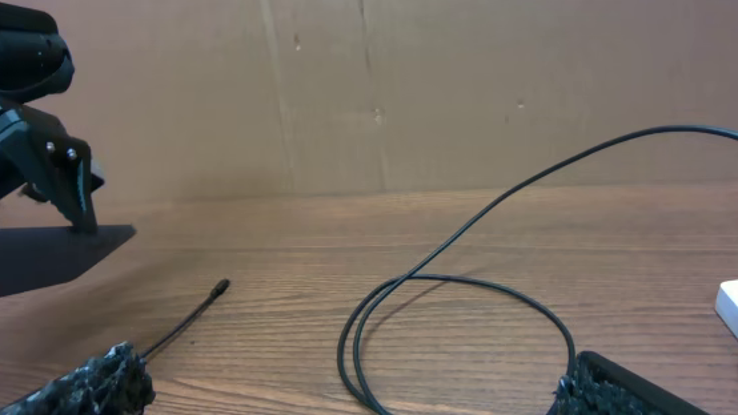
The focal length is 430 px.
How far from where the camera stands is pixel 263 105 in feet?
2.139

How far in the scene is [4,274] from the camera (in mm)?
263

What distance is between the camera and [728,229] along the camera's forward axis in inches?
17.34

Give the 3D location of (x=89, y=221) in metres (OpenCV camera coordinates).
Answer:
(-0.200, 0.010, 0.303)

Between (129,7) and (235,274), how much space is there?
45.2cm

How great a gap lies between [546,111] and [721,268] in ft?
0.859

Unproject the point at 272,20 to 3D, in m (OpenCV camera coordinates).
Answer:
(-0.134, -0.258, 0.597)

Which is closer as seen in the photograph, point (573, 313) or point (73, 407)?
point (73, 407)

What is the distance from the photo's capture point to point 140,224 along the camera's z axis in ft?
2.251

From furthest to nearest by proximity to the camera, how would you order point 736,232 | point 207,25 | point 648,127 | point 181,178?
point 181,178 → point 207,25 → point 648,127 → point 736,232

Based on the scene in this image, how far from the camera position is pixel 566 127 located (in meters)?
0.561

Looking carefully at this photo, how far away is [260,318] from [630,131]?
0.495 meters

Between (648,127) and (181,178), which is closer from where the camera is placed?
(648,127)

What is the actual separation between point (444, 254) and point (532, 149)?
0.217m

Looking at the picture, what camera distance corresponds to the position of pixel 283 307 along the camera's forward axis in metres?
0.426

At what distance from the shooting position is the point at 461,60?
55.9cm

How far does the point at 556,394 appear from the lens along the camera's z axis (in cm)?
29.4

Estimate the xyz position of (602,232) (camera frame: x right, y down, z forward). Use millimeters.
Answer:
(252, 27, 468)

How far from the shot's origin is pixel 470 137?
59.6cm

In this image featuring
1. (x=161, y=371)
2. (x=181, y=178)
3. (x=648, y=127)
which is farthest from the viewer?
(x=181, y=178)

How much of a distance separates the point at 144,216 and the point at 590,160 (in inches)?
27.00

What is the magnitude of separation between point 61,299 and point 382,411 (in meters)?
0.432

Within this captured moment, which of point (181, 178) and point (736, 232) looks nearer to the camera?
point (736, 232)
